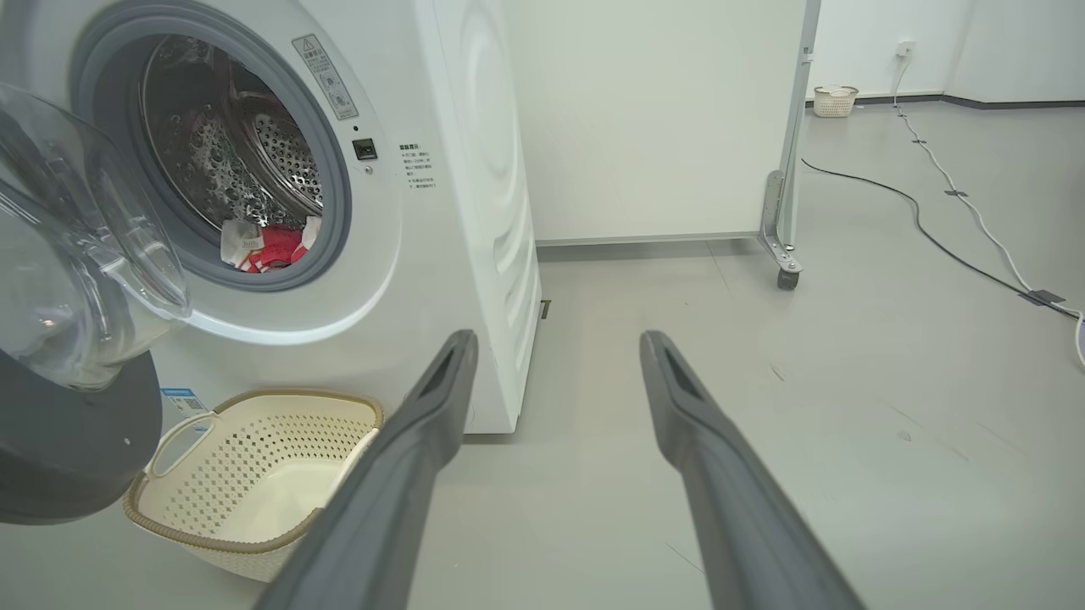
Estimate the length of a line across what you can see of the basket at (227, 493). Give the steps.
Actual size ≈ 22.3 cm
Edges: (188, 549), (300, 392)
Size in the image = sqrt((300 - 188)^2 + (549 - 392)^2) = 193 px
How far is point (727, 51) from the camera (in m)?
0.780
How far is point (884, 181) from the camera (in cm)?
134.7
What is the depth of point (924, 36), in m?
2.070
